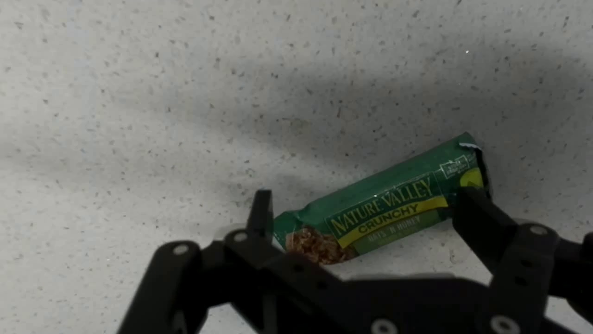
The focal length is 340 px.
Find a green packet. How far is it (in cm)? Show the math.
Position in the image: (400, 201)
Edge pixels: (370, 176), (397, 239)
Span in the image = √((397 − 370)² + (239 − 176)²) = 69 px
Real span ≈ 4.1 cm
Distance = focal length × real span ÷ span in the image = 340 × 4.1 ÷ 69 = 20.2 cm
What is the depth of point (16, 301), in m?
0.255
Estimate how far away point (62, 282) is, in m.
0.247
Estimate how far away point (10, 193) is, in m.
0.210
